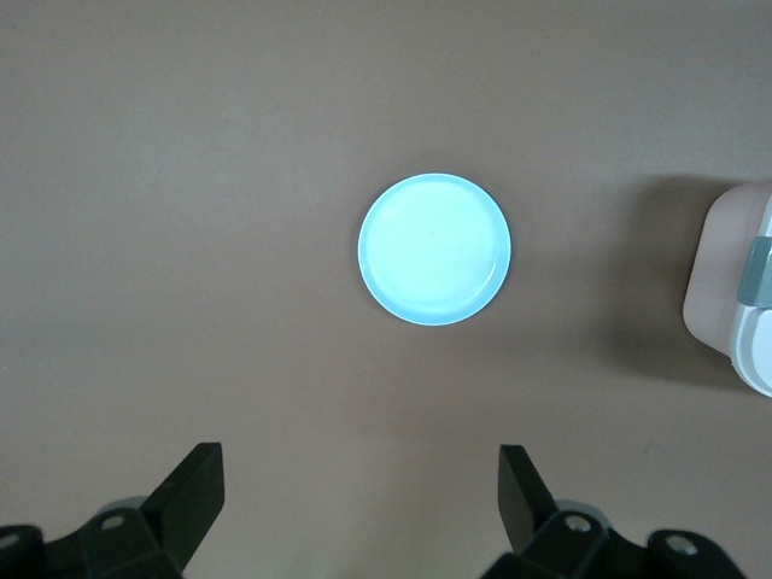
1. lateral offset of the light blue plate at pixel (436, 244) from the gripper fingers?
Right 67 mm.
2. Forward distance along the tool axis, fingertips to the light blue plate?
Approx. 430 mm.
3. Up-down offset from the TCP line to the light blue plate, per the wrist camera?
Up 88 mm.
